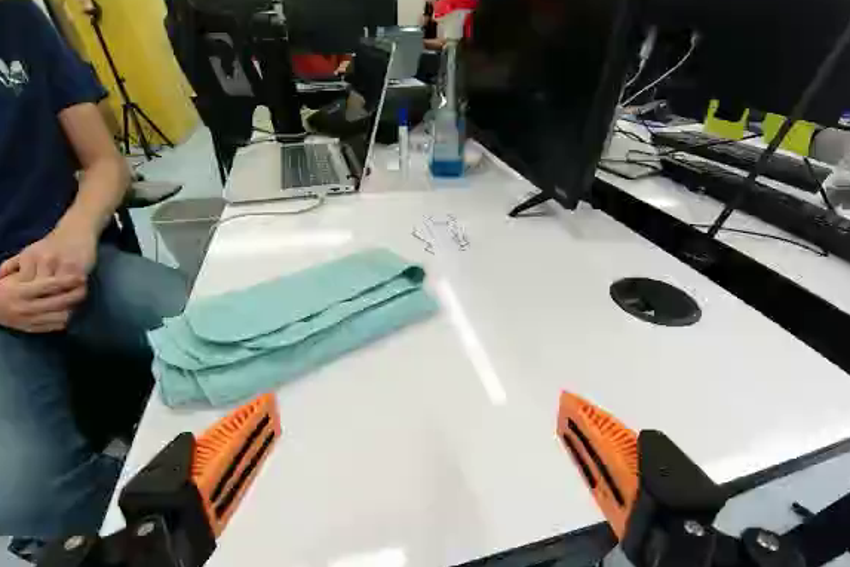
Query: How far is the folded green towel at pixel [297, 324] from me, looking through this camera in millimetres?
Result: 317 mm.
Query: Length of the folded green towel at pixel [297, 324] in millimetres?
Result: 251 mm.
